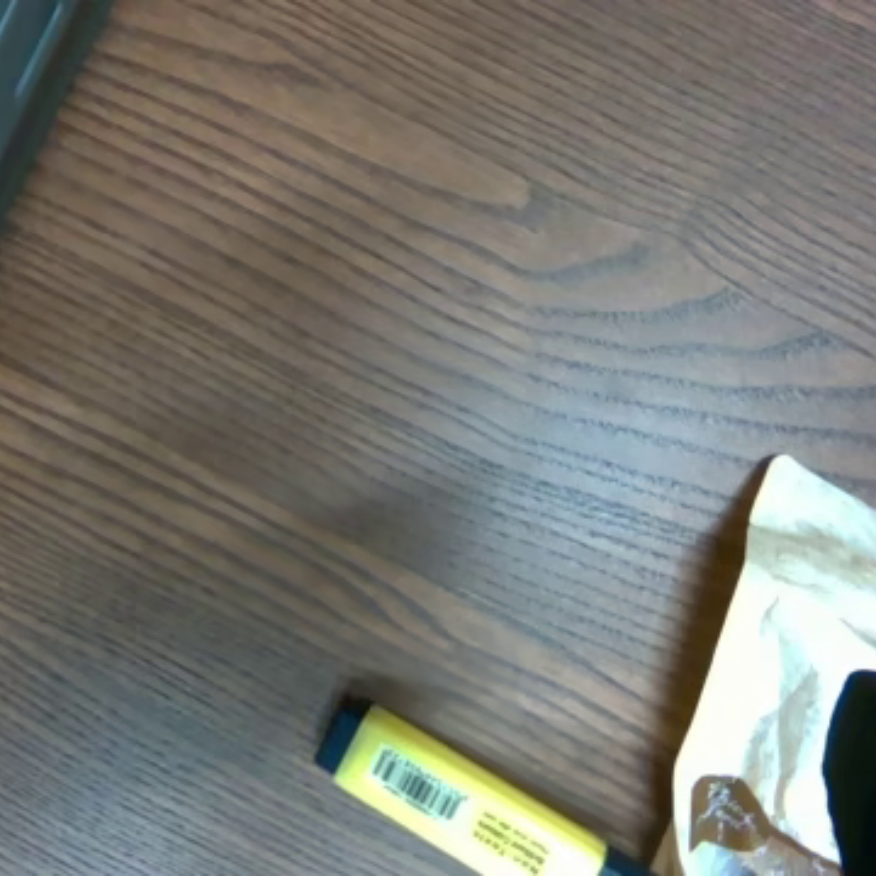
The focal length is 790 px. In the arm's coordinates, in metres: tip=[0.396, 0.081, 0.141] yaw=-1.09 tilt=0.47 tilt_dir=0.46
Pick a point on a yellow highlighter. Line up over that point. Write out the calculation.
Yellow highlighter: at (388, 762)
Where the gripper would land: (366, 559)
Offset right in the image ~ 0.007 m
Offset up in the image ~ -0.056 m
Image right, in the arm's axes = (cos(yaw), sin(yaw)) = (cos(-1.09), sin(-1.09)) = (0.462, -0.887)
Image up, in the arm's axes = (-sin(yaw), cos(yaw)) = (0.887, 0.462)
Move = offset right * image right + offset up * image up = 0.007 * (0.462, -0.887) + (-0.056) * (0.887, 0.462) = (-0.046, -0.032) m
Goal = tip + move = (0.396, 0.081) + (-0.046, -0.032) = (0.350, 0.049) m
Length of the move = sqrt((-0.046)**2 + (-0.032)**2) = 0.056 m
Lined up to begin with (within 0.02 m)? 0.056 >= 0.02, so no
